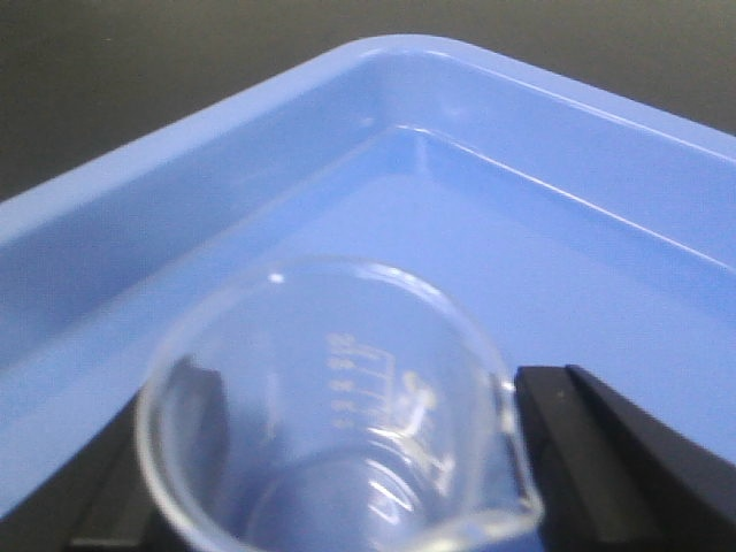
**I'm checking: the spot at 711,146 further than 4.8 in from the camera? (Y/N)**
Y

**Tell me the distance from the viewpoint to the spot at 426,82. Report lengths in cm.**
about 21.7 cm

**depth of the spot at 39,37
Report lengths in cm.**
about 31.0 cm

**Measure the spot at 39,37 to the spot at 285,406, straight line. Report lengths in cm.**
about 28.1 cm

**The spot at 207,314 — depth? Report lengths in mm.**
about 174 mm

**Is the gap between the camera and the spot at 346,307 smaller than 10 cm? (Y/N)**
N

